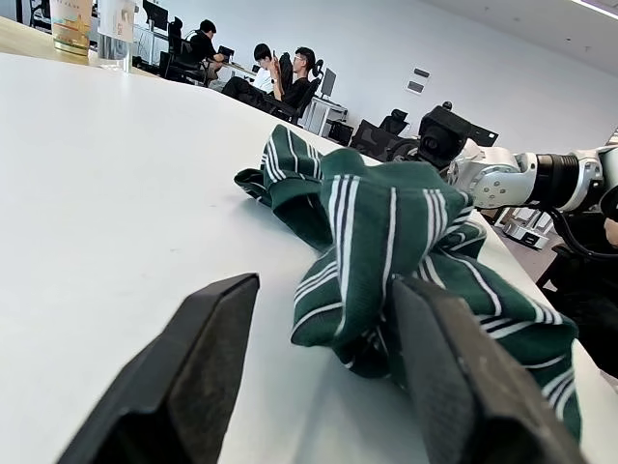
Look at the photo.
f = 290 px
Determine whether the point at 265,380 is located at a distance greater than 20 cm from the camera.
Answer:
no
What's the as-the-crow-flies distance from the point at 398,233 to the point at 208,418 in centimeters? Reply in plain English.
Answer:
7.6 cm
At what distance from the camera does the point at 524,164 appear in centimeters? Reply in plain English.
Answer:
I'd estimate 33.2 cm.
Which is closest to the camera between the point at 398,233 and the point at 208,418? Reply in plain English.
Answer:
It looks like the point at 208,418 is nearer.
